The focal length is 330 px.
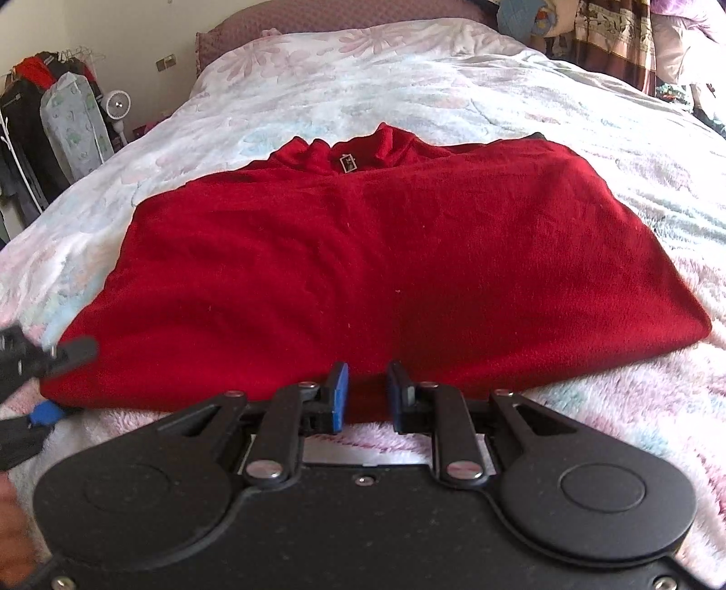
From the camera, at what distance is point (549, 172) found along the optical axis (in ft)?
0.719

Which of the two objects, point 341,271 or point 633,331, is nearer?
point 633,331

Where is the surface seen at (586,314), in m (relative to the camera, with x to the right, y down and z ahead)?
(0.112, 0.011, 0.146)

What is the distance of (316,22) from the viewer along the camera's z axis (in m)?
1.324

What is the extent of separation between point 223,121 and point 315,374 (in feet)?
2.650

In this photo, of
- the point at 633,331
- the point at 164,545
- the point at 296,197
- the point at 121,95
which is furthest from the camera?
the point at 121,95

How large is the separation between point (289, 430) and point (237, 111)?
97.8 centimetres

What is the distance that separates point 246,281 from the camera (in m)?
0.194

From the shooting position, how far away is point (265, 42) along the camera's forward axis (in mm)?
1234

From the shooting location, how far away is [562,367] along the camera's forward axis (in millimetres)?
132

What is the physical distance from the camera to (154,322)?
0.608 ft

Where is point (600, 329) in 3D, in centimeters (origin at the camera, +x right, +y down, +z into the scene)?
(11.7, 1.8, 13.8)

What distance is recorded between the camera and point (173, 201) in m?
0.276

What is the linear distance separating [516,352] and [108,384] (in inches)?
9.07

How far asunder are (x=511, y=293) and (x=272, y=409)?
0.432 feet

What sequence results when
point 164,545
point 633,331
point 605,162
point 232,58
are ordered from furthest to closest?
1. point 232,58
2. point 605,162
3. point 633,331
4. point 164,545

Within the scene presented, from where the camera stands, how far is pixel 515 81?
0.634 metres

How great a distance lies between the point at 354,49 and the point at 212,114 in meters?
0.711

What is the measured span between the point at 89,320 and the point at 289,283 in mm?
167

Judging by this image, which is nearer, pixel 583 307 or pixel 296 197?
pixel 583 307

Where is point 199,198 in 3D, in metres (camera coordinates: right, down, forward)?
(-0.152, -0.087, 0.276)

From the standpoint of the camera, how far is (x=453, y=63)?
0.920m

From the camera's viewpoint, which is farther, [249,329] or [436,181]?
[436,181]
